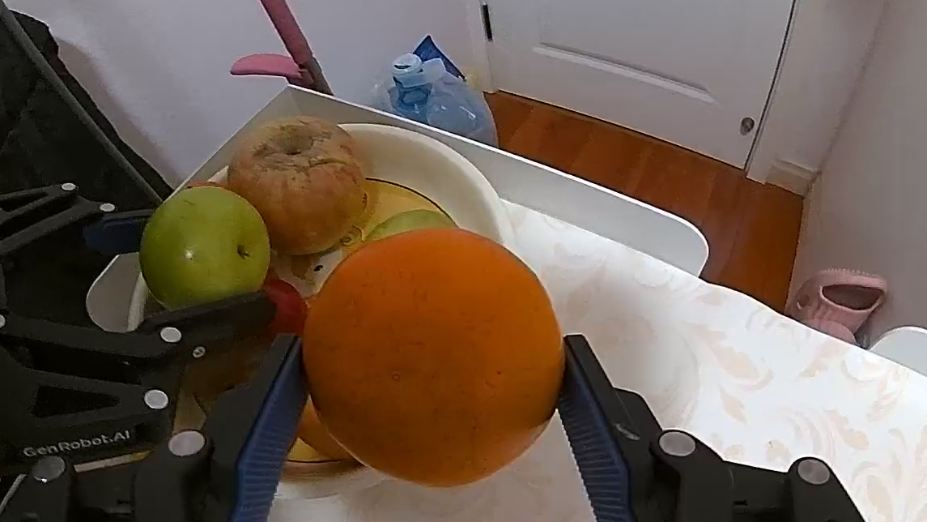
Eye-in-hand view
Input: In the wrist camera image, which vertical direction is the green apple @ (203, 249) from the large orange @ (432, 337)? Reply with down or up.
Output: up
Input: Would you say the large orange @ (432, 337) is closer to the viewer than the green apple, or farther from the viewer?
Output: closer
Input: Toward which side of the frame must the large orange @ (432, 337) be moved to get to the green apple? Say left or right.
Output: left
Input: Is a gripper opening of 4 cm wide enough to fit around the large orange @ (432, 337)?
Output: no
